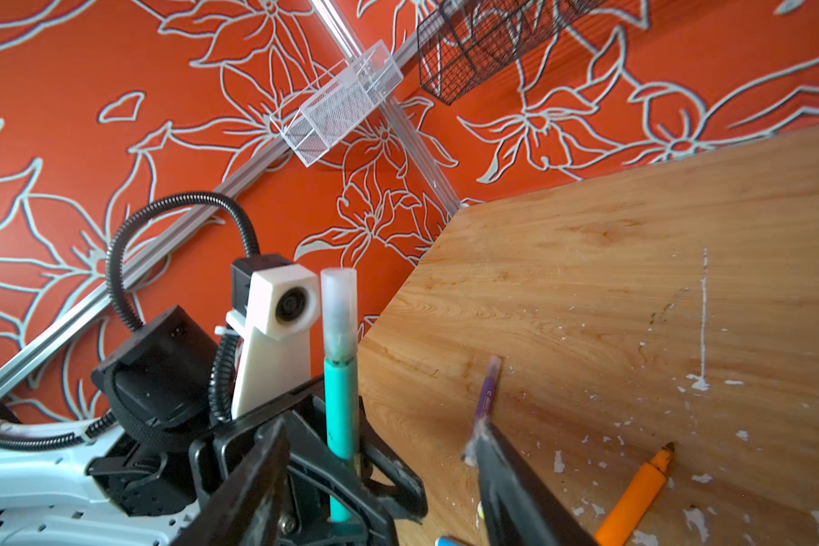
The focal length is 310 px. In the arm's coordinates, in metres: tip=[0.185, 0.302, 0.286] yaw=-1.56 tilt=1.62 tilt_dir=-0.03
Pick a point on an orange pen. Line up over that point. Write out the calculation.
Orange pen: pixel (636, 496)
Spot straight below the gripper: below the image
Error right in the image: about 0.051 m
Error up in the image: about 0.085 m
Image right, in the arm's axes = (cos(yaw), sin(yaw)) = (cos(-1.56), sin(-1.56)) = (0.011, -1.000)
Image up, in the arm's axes = (-sin(yaw), cos(yaw)) = (1.000, 0.011)
Move = error right * image right + error up * image up = 0.051 * (0.011, -1.000) + 0.085 * (1.000, 0.011) = (0.086, -0.050) m
Target = tip + move = (0.185, 0.302) + (0.086, -0.050) = (0.271, 0.252) m
Distance to move = sqrt(0.086^2 + (-0.050)^2) = 0.099 m
Lined up before moving (within 0.02 m)? 0.099 >= 0.02, so no
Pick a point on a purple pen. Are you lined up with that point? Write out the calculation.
Purple pen: pixel (487, 392)
Spot straight below the gripper: below the image
Error right in the image: about -0.027 m
Error up in the image: about 0.233 m
Image right, in the arm's axes = (cos(yaw), sin(yaw)) = (cos(-1.56), sin(-1.56)) = (0.011, -1.000)
Image up, in the arm's axes = (-sin(yaw), cos(yaw)) = (1.000, 0.011)
Move = error right * image right + error up * image up = -0.027 * (0.011, -1.000) + 0.233 * (1.000, 0.011) = (0.233, 0.030) m
Target = tip + move = (0.185, 0.302) + (0.233, 0.030) = (0.418, 0.332) m
Distance to move = sqrt(0.233^2 + 0.030^2) = 0.235 m
Lined up (within 0.02 m)? 0.235 >= 0.02, so no
